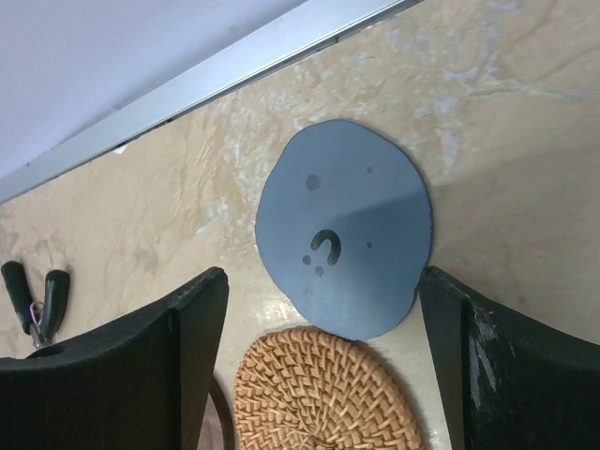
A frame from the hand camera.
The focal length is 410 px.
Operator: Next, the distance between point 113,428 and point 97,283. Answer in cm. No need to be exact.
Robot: I'd say 23cm.
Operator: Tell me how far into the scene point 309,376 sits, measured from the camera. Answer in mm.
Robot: The depth is 179mm.
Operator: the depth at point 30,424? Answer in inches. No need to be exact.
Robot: That's 2in.
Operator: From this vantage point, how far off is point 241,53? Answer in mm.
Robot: It's 211mm away.
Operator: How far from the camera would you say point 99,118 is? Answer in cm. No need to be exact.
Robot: Depth: 29cm.
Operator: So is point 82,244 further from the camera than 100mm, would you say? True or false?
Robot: true
